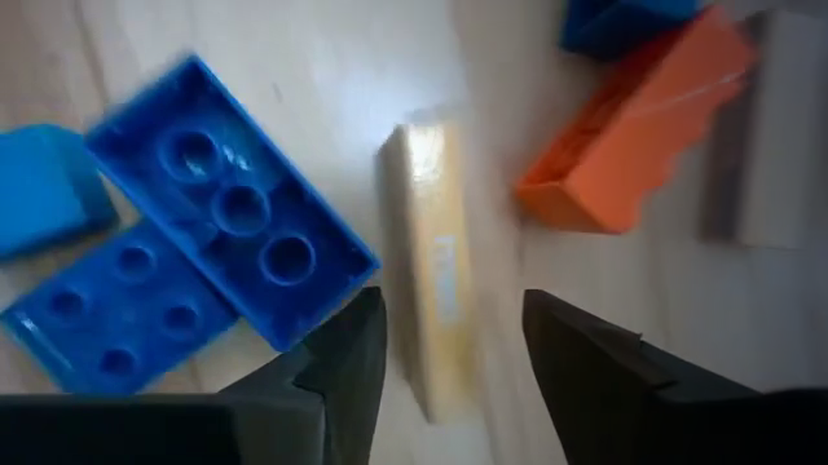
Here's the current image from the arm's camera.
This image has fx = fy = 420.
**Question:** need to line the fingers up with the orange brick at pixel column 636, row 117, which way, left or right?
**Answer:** Right

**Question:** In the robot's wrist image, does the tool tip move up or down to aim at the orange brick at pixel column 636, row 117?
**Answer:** Up

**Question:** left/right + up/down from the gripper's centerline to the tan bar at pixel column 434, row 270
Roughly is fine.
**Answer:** Left by 0.01 m and up by 0.01 m

